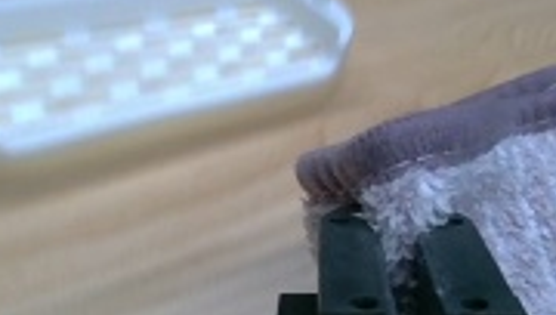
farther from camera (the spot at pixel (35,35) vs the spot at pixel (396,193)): The spot at pixel (35,35).
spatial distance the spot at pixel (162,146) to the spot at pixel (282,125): 4.8 centimeters.
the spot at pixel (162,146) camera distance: 22.9 centimeters.
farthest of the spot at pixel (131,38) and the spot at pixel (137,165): The spot at pixel (131,38).
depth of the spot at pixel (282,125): 25.3 centimeters.
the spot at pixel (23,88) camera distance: 22.4 centimeters.
